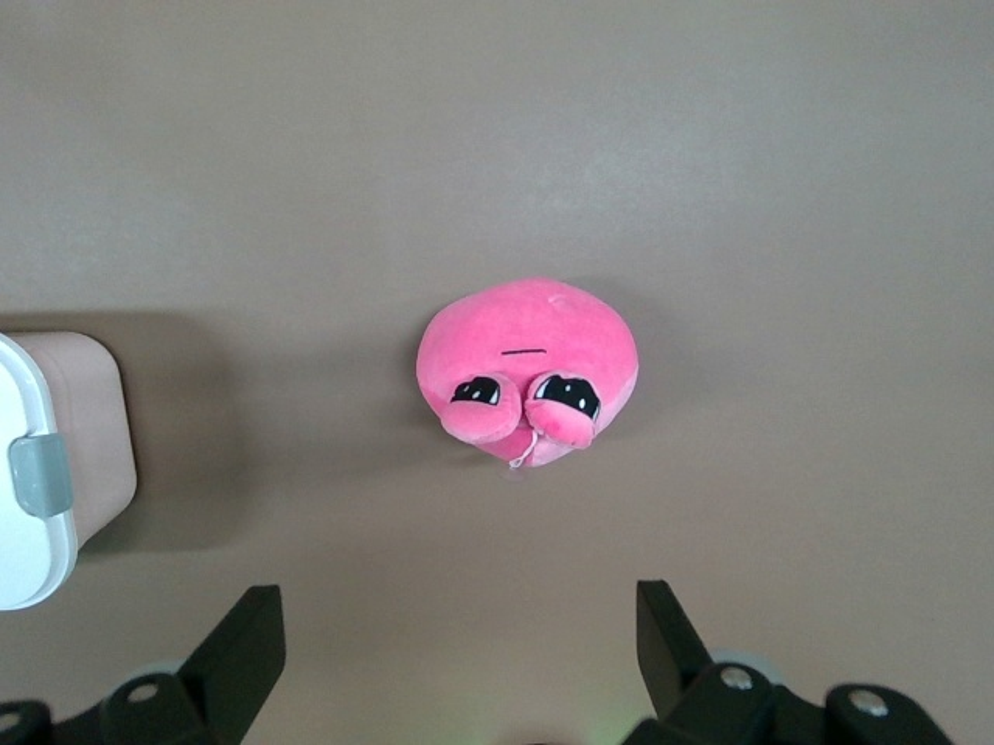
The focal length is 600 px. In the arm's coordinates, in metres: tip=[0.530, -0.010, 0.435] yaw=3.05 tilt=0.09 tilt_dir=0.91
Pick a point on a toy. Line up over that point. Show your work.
Toy: at (530, 360)
Spot straight below the gripper: (498, 389)
Gap right in the image: about 0.022 m
Gap up in the image: about 0.013 m
Image right, in the arm's axes = (cos(yaw), sin(yaw)) = (cos(3.05), sin(3.05)) = (-0.996, 0.091)
Image up, in the arm's axes = (-sin(yaw), cos(yaw)) = (-0.091, -0.996)
Move = gap right * image right + gap up * image up = 0.022 * (-0.996, 0.091) + 0.013 * (-0.091, -0.996) = (-0.023, -0.011) m
New position = tip + move = (0.530, -0.010) + (-0.023, -0.011) = (0.507, -0.021) m
Distance to move = sqrt((-0.023)^2 + (-0.011)^2) = 0.025 m
Already lined up (within 0.02 m)? 0.025 >= 0.02, so no
